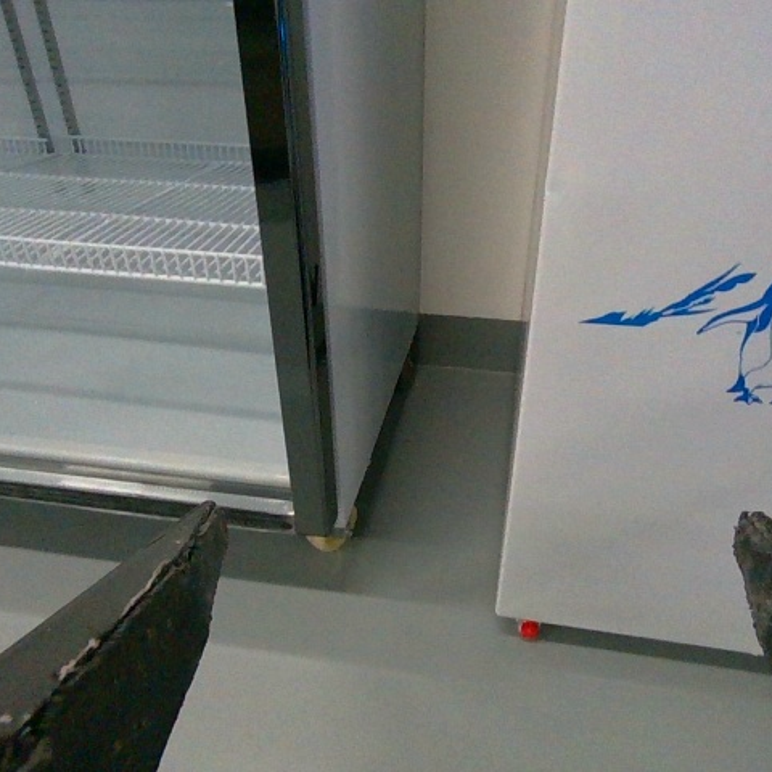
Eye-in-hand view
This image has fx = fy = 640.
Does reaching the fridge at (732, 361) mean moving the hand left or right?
right
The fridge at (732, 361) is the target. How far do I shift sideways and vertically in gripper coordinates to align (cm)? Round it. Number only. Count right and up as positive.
(20, -13)
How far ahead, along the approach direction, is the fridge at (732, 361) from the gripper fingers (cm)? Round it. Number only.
31
